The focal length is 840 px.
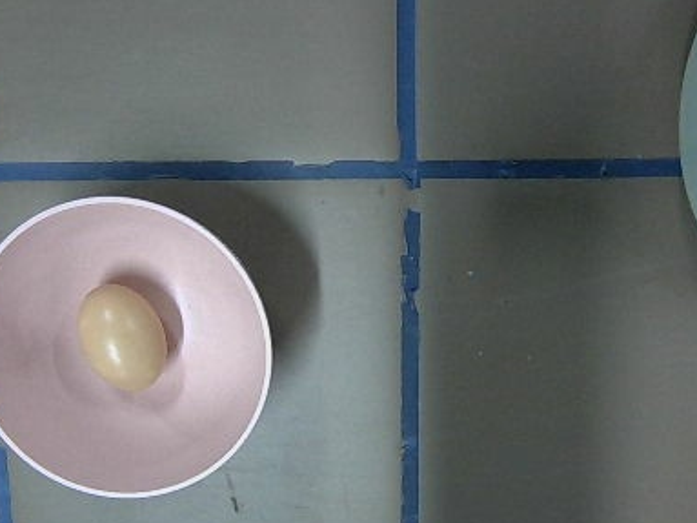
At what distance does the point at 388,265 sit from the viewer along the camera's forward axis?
0.462 metres

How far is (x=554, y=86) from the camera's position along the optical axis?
44.3cm

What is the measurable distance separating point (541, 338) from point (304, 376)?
0.440 feet

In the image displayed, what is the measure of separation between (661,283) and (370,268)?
0.159 m

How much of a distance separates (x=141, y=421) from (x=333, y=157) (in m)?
0.178

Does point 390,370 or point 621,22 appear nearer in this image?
point 621,22

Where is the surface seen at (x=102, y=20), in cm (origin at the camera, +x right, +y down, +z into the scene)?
(-12.9, -12.6, 44.8)

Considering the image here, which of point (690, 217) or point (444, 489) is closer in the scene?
point (690, 217)

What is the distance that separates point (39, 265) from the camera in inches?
16.94

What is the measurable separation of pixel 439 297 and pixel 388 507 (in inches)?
5.01

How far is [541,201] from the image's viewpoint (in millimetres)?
453

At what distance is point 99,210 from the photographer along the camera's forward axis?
0.408 m

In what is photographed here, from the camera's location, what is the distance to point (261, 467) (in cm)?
48.5

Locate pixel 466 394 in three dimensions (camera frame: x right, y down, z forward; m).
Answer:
(0.067, 0.075, 0.472)

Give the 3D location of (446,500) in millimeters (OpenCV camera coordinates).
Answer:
(57, 138, 482)

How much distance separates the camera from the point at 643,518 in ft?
1.571

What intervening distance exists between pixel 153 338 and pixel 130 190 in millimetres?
83

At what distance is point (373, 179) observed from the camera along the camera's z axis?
0.455m

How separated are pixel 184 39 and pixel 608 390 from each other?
0.300 m

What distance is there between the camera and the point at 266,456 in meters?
0.484

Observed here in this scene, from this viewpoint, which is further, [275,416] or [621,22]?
[275,416]
